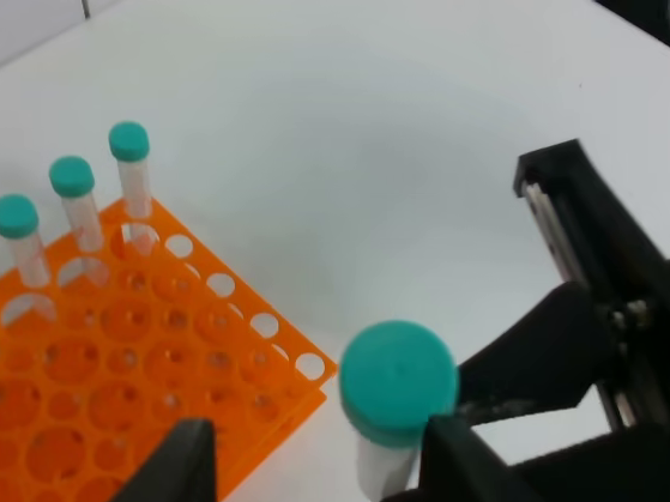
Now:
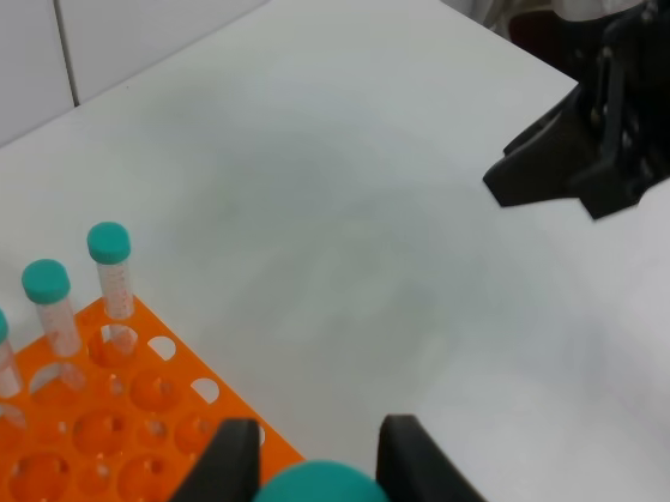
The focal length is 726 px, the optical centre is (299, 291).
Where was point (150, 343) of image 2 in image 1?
[168, 241]
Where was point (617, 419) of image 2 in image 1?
hidden
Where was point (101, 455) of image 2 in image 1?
[127, 341]
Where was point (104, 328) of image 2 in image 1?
[125, 227]
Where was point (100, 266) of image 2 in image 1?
[120, 164]
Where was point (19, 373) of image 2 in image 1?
[48, 265]
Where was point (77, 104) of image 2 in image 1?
[87, 16]
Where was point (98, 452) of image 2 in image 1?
[125, 338]
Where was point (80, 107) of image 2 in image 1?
[91, 20]
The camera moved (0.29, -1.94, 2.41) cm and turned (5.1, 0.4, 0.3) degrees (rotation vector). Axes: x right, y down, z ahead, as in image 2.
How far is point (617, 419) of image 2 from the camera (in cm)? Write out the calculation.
Same point in image 1: hidden, so can't triangulate
Depth ≈ 46.3 cm
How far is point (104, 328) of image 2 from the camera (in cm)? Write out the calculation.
Same point in image 1: (125, 227)
Lens distortion: small
Without the rotation = (125, 227) rotated by (-5.1, -0.4, -0.3) degrees = (120, 293)
Disparity in y = 293 - 328 = -35 px
Pixels from centre = 293 - 291 = 2 px
Depth = (focal length · move down - pixels from centre · move ahead) / disparity = (726 · (-1.94) - 2 · 2.41) / (-35) = (-1408.44 - 4.82) / (-35) = -1413.26 / (-35) = 40.4 cm
